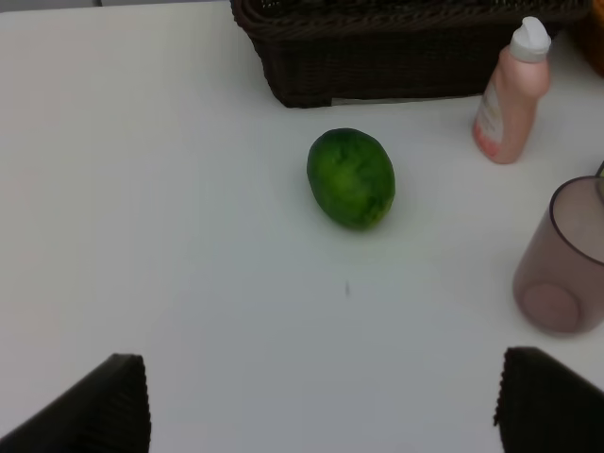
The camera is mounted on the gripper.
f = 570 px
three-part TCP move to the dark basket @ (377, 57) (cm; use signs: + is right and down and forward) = [+5.9, -2.0, +40.0]
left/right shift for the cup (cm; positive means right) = +14.9
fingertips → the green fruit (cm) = 30.5
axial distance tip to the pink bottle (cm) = 34.4
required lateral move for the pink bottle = right
